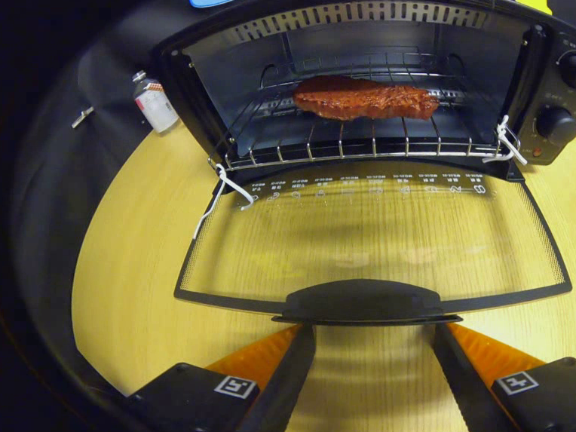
The range from the camera to pixel column 216, row 372 is 82 millimeters.
Looking through the camera, pixel column 519, row 106 is about 105 millimeters away.
From the lens, pixel column 304, row 178 is about 236 millimeters away.
